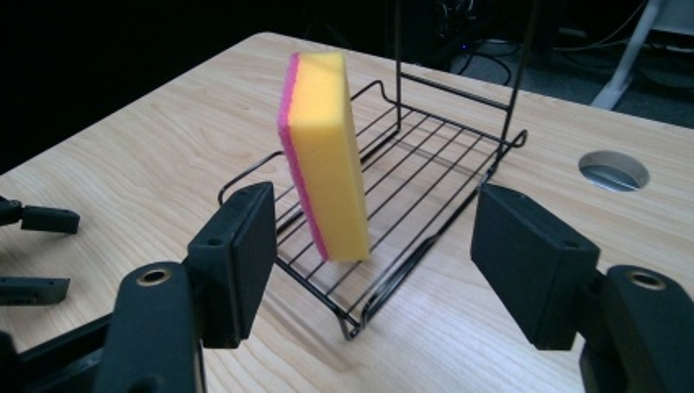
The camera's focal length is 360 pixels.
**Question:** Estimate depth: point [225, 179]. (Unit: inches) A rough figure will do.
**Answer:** 14 inches

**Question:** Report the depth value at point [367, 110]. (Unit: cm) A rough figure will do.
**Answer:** 40 centimeters

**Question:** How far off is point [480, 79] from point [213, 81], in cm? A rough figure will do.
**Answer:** 139 centimeters

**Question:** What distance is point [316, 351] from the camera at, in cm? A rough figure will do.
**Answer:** 23 centimeters

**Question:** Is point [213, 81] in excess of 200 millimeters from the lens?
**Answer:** yes

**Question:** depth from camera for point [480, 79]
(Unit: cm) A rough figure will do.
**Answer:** 159 centimeters

